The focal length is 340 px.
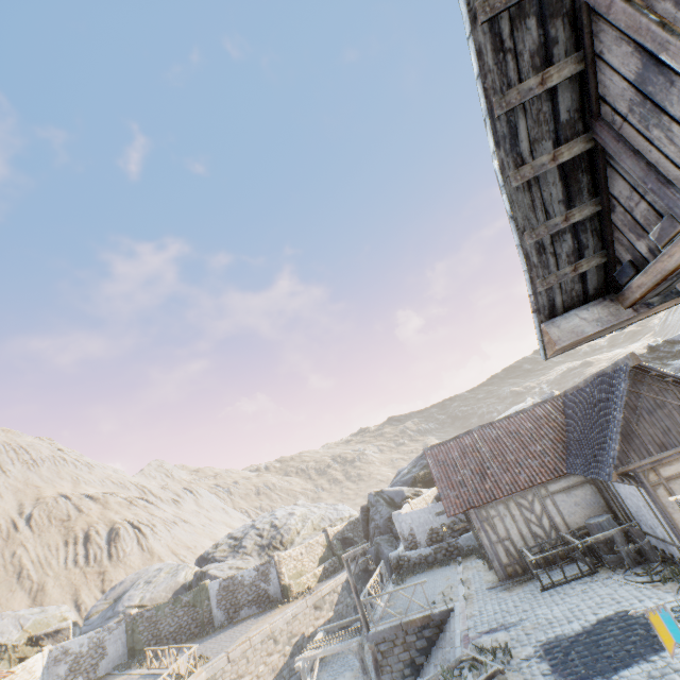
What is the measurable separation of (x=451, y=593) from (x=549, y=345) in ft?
55.1

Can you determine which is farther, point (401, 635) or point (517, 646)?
point (401, 635)

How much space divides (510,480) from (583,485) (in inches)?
108

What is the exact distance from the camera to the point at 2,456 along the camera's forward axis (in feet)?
231

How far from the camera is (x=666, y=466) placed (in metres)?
10.4

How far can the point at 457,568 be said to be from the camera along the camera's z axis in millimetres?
17719

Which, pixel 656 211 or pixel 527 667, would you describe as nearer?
pixel 656 211

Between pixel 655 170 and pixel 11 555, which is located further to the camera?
pixel 11 555

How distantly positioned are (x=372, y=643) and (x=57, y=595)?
50.4 meters

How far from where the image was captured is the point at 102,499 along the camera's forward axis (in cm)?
6384

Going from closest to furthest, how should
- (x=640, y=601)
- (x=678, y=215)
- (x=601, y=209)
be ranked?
1. (x=678, y=215)
2. (x=601, y=209)
3. (x=640, y=601)

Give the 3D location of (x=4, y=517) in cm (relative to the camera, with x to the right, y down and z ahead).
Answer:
(-5395, 2864, 5472)

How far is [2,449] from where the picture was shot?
72188 millimetres

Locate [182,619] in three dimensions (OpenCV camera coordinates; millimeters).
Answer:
(-12124, 21512, 26125)

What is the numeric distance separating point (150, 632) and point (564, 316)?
36.4 metres

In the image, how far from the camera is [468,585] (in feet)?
49.9

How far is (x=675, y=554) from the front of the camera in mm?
10594

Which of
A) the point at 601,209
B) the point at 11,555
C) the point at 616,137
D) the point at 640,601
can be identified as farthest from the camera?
the point at 11,555

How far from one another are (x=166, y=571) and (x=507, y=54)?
4243 centimetres

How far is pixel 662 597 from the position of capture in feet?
30.6

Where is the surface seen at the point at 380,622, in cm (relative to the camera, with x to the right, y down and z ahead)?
(181, 1250, 1506)

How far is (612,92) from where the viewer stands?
82.7 inches

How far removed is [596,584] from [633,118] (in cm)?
1476
